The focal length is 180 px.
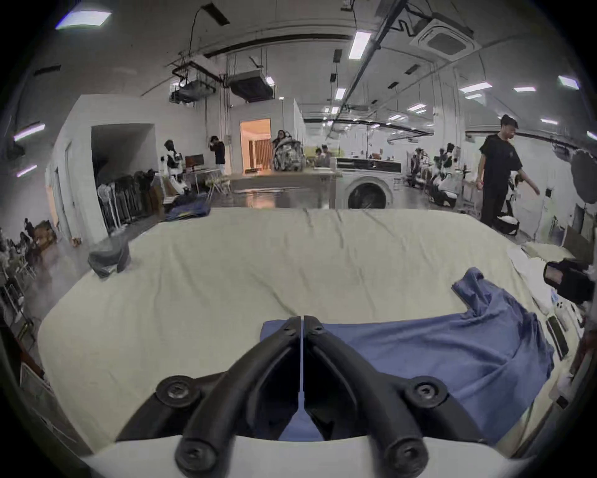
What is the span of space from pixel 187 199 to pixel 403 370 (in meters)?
3.952

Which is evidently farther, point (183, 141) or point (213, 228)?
point (183, 141)

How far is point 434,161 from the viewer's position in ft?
13.579

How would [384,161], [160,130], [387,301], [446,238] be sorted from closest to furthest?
[387,301], [446,238], [384,161], [160,130]

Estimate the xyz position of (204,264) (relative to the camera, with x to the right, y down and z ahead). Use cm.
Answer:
(-27.1, 7.0, 45.8)

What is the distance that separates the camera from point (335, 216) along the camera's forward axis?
2.708 ft

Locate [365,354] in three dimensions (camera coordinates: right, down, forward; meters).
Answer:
(0.108, 0.186, 0.234)

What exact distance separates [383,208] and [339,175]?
513 millimetres

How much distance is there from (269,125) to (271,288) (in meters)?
6.713

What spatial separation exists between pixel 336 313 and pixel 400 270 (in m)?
0.233

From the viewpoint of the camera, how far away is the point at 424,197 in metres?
4.176

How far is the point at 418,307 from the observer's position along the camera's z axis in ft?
1.006

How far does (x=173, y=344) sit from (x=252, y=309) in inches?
6.83

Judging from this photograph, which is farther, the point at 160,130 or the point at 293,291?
the point at 160,130

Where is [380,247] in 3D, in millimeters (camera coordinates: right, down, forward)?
(263, 26, 535)

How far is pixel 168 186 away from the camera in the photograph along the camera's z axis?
3.838m

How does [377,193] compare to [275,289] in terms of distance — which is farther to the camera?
[377,193]

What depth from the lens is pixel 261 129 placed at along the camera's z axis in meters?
5.591

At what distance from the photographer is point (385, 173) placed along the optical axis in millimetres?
1317

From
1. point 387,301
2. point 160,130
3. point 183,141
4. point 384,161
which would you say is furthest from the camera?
point 183,141

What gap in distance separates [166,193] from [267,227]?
16.049 ft

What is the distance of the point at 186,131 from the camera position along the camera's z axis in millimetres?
4222

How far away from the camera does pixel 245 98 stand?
15.041 feet
